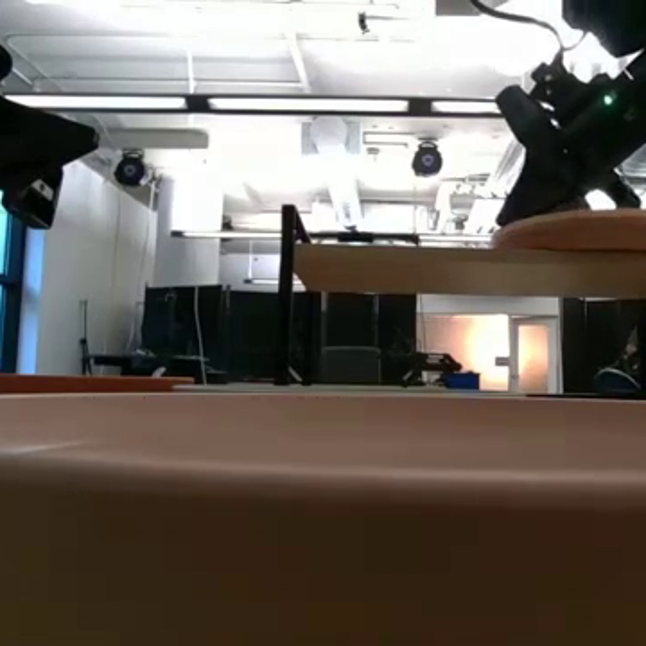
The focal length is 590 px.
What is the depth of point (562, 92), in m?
0.488
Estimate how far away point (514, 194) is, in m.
0.525
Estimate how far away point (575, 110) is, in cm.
48.5
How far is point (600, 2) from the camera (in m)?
0.450
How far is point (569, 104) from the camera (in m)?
0.481
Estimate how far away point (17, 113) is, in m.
0.364
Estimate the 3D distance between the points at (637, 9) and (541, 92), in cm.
9.7
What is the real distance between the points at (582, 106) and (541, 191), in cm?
7.4
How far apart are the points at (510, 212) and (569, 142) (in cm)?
8.0
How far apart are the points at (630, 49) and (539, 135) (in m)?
0.120
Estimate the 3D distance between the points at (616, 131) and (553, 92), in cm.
7.0
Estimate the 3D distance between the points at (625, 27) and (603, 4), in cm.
2.4
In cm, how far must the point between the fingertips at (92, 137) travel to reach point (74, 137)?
1.1
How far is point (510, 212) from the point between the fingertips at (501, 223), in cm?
1.8
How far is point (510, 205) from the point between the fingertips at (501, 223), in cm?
2.1
